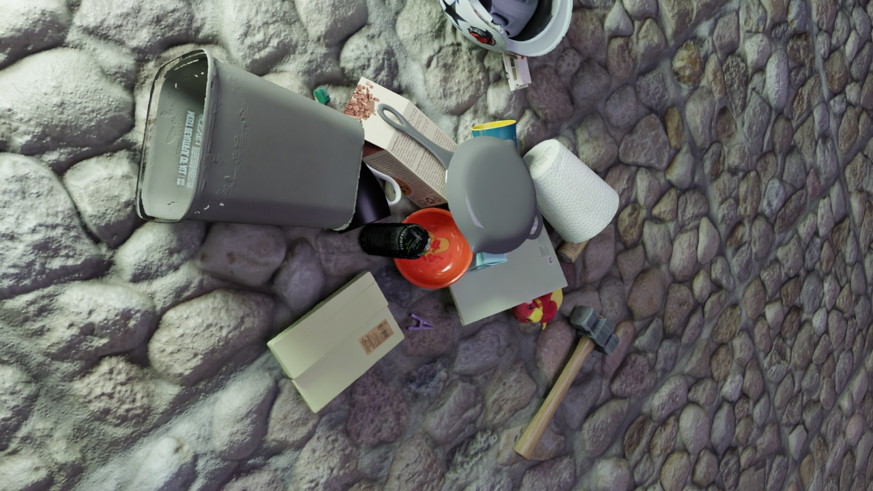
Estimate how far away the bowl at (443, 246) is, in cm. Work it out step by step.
Edge pixels: (434, 207), (434, 290)
True size parallel to the image plane: about 13.4 cm
Size in the image = 290 - 207 = 83 px
Focal length: about 630 px
Depth = focal length * true size / size in the image = 630 * 13.4 / 83 = 101.7 cm
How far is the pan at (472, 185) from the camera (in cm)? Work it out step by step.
Edge pixels: (386, 103), (488, 253)
True size parallel to the image plane: about 28.1 cm
Size in the image = sqrt((488 - 386)^2 + (253 - 103)^2) = 181 px
Depth = focal length * true size / size in the image = 630 * 28.1 / 181 = 97.8 cm
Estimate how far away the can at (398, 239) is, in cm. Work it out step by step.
Edge pixels: (358, 241), (430, 241)
True size parallel to the image plane: about 10.8 cm
Size in the image = 430 - 358 = 72 px
Depth = focal length * true size / size in the image = 630 * 10.8 / 72 = 94.5 cm
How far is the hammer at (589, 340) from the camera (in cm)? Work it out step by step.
Edge pixels: (591, 307), (526, 460)
True size parallel to the image plane: about 32.9 cm
Size in the image = sqrt((591 - 526)^2 + (460 - 307)^2) = 166 px
Depth = focal length * true size / size in the image = 630 * 32.9 / 166 = 124.9 cm
